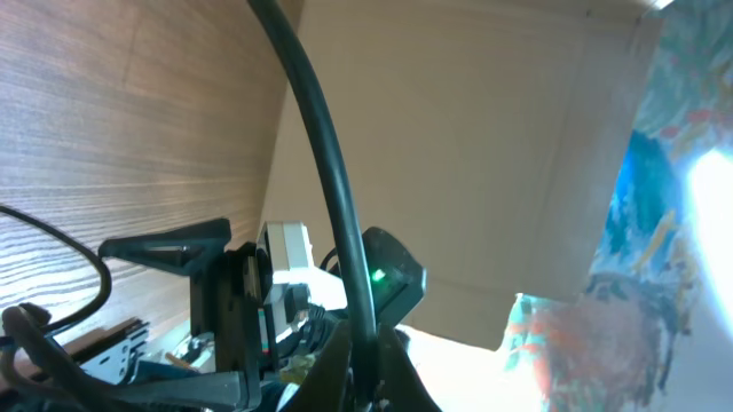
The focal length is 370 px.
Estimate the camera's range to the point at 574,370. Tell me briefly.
Along the camera's viewing axis, the point at 574,370 is 2261 mm out.

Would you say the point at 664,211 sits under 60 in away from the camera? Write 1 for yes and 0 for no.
0

